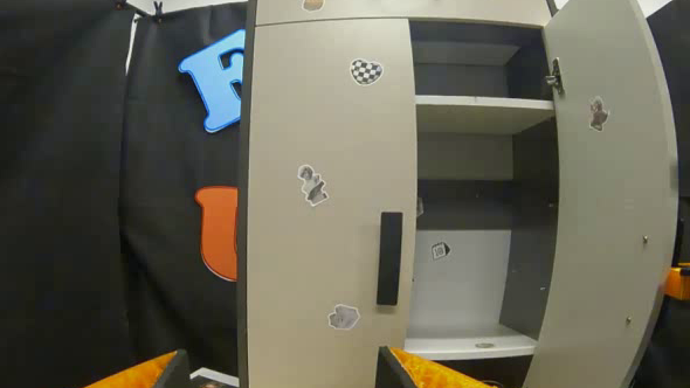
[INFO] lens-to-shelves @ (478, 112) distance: 559 mm
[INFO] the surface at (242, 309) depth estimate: 520 mm
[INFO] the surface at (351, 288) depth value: 508 mm
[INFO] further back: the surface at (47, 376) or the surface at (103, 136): The surface at (103, 136)
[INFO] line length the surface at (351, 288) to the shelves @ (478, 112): 362 mm
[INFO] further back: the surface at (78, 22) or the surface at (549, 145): The surface at (78, 22)
